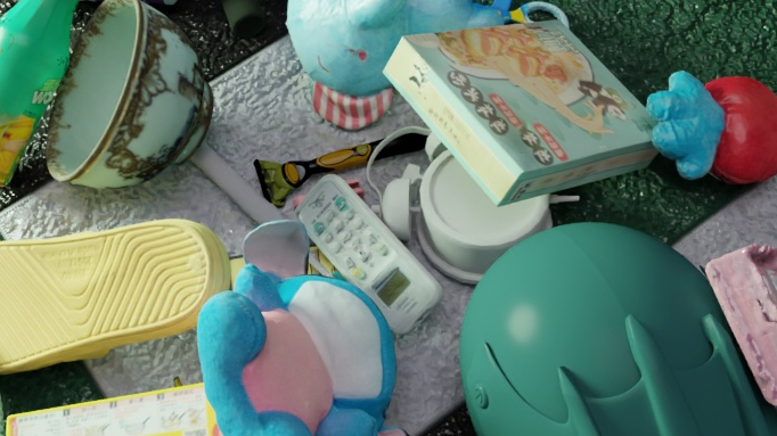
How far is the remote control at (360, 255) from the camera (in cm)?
79.0
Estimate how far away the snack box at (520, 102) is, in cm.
79.8
